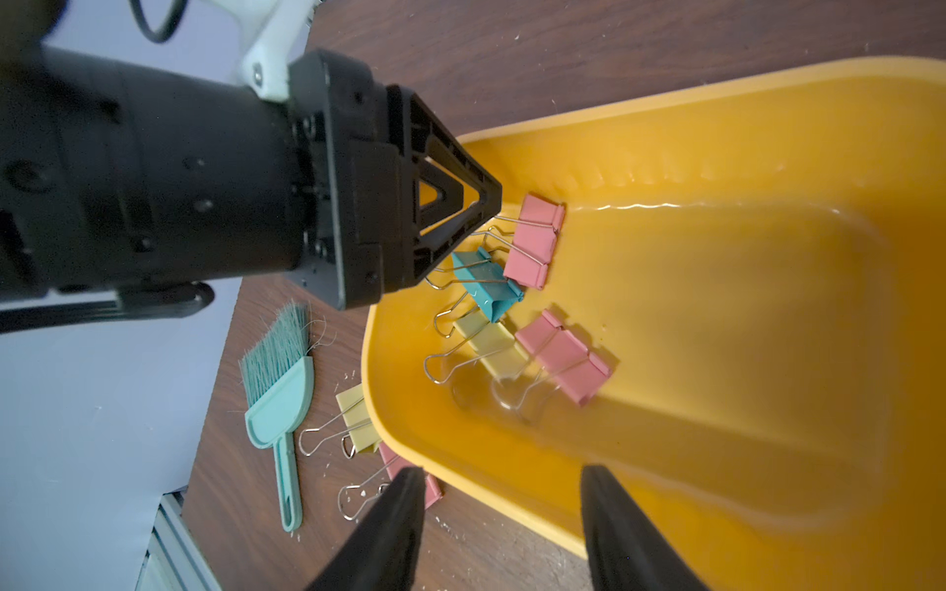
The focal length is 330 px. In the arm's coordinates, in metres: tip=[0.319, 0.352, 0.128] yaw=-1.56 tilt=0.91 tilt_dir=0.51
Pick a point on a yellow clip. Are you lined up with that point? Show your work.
Yellow clip: at (491, 340)
Going straight down, the gripper lands at: (589, 451)
Offset right in the image ≈ -0.052 m
Offset up in the image ≈ 0.060 m
Image right, in the arm's axes = (cos(yaw), sin(yaw)) = (cos(-1.56), sin(-1.56)) = (0.011, -1.000)
Image up, in the arm's axes = (-sin(yaw), cos(yaw)) = (1.000, 0.011)
Move = offset right × image right + offset up × image up = -0.052 × (0.011, -1.000) + 0.060 × (1.000, 0.011) = (0.059, 0.053) m
Goal = tip + move = (0.319, 0.352) + (0.059, 0.053) = (0.378, 0.405) m
Distance to move = √(0.059² + 0.053²) = 0.079 m
Lined up (within 0.02 m)? 0.079 ≥ 0.02, so no
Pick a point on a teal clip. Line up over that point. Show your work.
Teal clip: at (489, 283)
Going straight down, the gripper lands at: (589, 451)
Offset right in the image ≈ -0.053 m
Offset up in the image ≈ 0.096 m
Image right, in the arm's axes = (cos(yaw), sin(yaw)) = (cos(-1.56), sin(-1.56)) = (0.011, -1.000)
Image up, in the arm's axes = (-sin(yaw), cos(yaw)) = (1.000, 0.011)
Move = offset right × image right + offset up × image up = -0.053 × (0.011, -1.000) + 0.096 × (1.000, 0.011) = (0.095, 0.054) m
Goal = tip + move = (0.319, 0.352) + (0.095, 0.054) = (0.414, 0.406) m
Distance to move = √(0.095² + 0.054²) = 0.109 m
Already lined up (within 0.02 m)? 0.109 ≥ 0.02, so no
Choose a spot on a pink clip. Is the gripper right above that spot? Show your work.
Pink clip: at (535, 241)
Going straight down, the gripper lands at: (589, 451)
Offset right in the image ≈ -0.020 m
Offset up in the image ≈ 0.117 m
Image right, in the arm's axes = (cos(yaw), sin(yaw)) = (cos(-1.56), sin(-1.56)) = (0.011, -1.000)
Image up, in the arm's axes = (-sin(yaw), cos(yaw)) = (1.000, 0.011)
Move = offset right × image right + offset up × image up = -0.020 × (0.011, -1.000) + 0.117 × (1.000, 0.011) = (0.117, 0.021) m
Goal = tip + move = (0.319, 0.352) + (0.117, 0.021) = (0.436, 0.373) m
Distance to move = √(0.117² + 0.021²) = 0.119 m
Lined up (within 0.02 m)? 0.119 ≥ 0.02, so no
